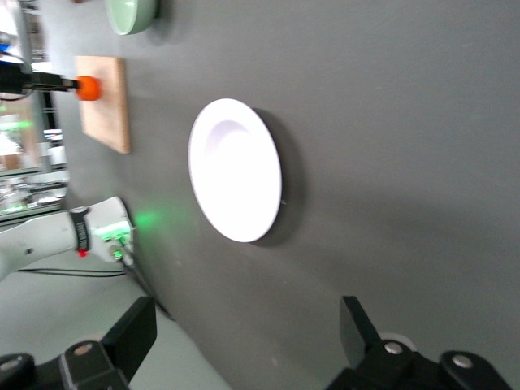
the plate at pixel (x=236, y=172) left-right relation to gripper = left
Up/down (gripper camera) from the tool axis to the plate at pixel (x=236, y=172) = up
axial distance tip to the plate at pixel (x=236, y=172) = 349mm
